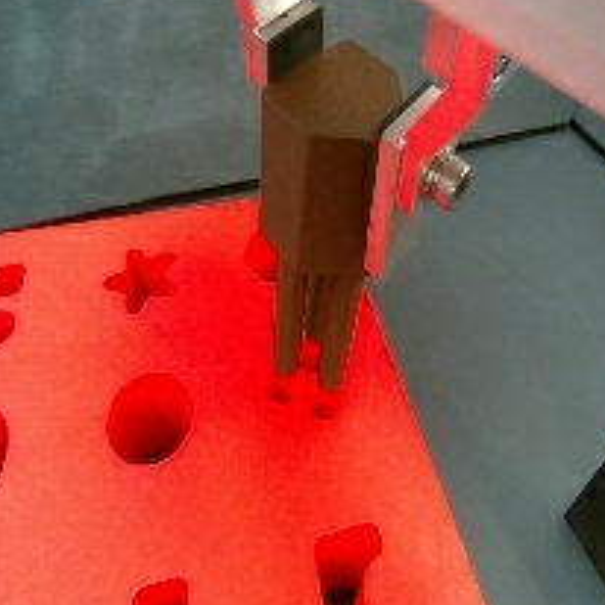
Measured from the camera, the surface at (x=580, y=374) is twenty-nine centimetres away.
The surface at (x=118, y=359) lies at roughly twenty-one centimetres from the camera.
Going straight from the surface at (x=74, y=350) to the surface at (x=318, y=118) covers fifteen centimetres.
